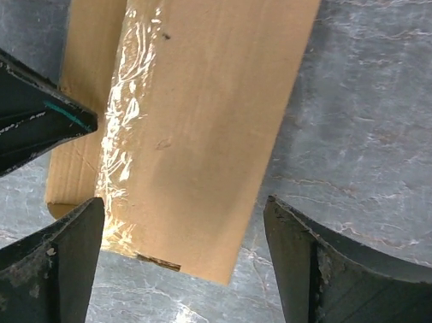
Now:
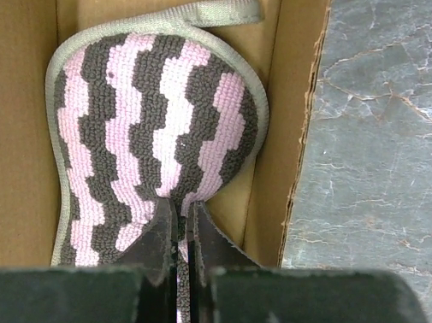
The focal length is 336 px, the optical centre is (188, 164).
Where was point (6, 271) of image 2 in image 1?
on the gripper
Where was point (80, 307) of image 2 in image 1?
on the gripper
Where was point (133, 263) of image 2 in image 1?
on the gripper
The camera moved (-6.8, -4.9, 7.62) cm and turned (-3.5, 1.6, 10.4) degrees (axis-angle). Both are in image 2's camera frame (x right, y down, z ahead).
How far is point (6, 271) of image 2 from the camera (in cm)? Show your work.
Match in image 1: it moves with the camera, so can't triangulate
Estimated depth ≈ 3.6 cm
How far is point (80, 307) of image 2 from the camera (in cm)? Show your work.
Match in image 1: it moves with the camera, so can't triangulate
Estimated depth ≈ 3.4 cm
